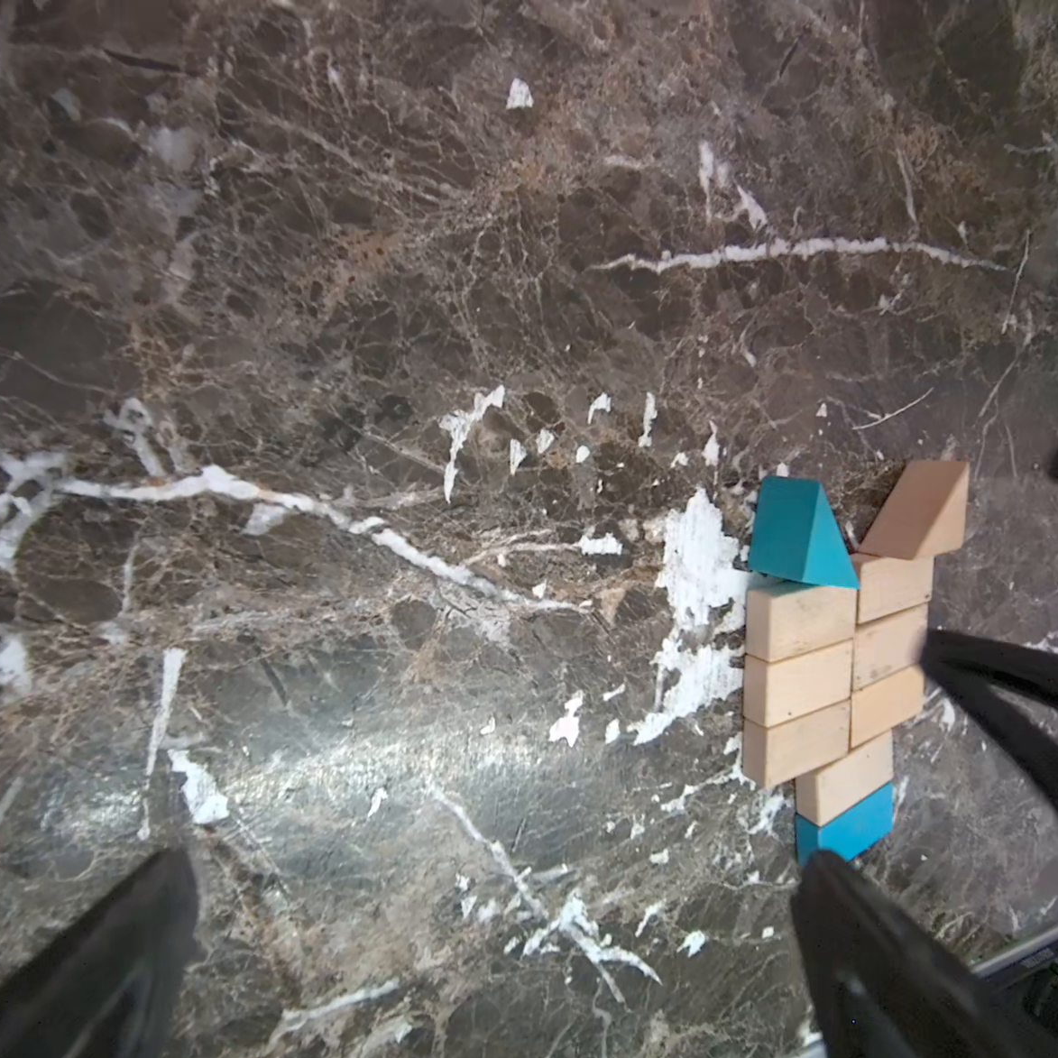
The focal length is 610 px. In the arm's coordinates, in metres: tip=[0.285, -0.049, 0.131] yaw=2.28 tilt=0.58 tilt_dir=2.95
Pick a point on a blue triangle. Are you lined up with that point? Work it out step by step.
Blue triangle: at (798, 550)
Where the gripper would land: (328, 663)
Error right in the image: about 0.198 m
Error up in the image: about 0.026 m
Image right, in the arm's axes = (cos(yaw), sin(yaw)) = (cos(2.28), sin(2.28)) = (-0.651, 0.759)
Image up, in the arm's axes = (-sin(yaw), cos(yaw)) = (-0.759, -0.651)
Move = error right * image right + error up * image up = 0.198 * (-0.651, 0.759) + 0.026 * (-0.759, -0.651) = (-0.149, 0.133) m
Goal = tip + move = (0.285, -0.049) + (-0.149, 0.133) = (0.136, 0.084) m
Length of the move = sqrt((-0.149)^2 + 0.133^2) = 0.200 m
Lined up (within 0.02 m)? 0.200 >= 0.02, so no
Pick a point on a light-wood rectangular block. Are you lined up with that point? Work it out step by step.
Light-wood rectangular block: at (829, 791)
Where the gripper would land: (328, 663)
Error right in the image: about 0.244 m
Error up in the image: about -0.093 m
Image right, in the arm's axes = (cos(yaw), sin(yaw)) = (cos(2.28), sin(2.28)) = (-0.651, 0.759)
Image up, in the arm's axes = (-sin(yaw), cos(yaw)) = (-0.759, -0.651)
Move = error right * image right + error up * image up = 0.244 * (-0.651, 0.759) + (-0.093) * (-0.759, -0.651) = (-0.088, 0.246) m
Goal = tip + move = (0.285, -0.049) + (-0.088, 0.246) = (0.197, 0.197) m
Length of the move = sqrt((-0.088)^2 + 0.246^2) = 0.261 m
Lined up (within 0.02 m)? 0.261 >= 0.02, so no
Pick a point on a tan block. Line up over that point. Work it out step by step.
Tan block: at (786, 689)
Where the gripper would land: (328, 663)
Error right in the image: about 0.206 m
Error up in the image: about -0.037 m
Image right, in the arm's axes = (cos(yaw), sin(yaw)) = (cos(2.28), sin(2.28)) = (-0.651, 0.759)
Image up, in the arm's axes = (-sin(yaw), cos(yaw)) = (-0.759, -0.651)
Move = error right * image right + error up * image up = 0.206 * (-0.651, 0.759) + (-0.037) * (-0.759, -0.651) = (-0.106, 0.180) m
Goal = tip + move = (0.285, -0.049) + (-0.106, 0.180) = (0.179, 0.131) m
Length of the move = sqrt((-0.106)^2 + 0.180^2) = 0.209 m
Lined up to begin with (within 0.02 m)? 0.209 >= 0.02, so no
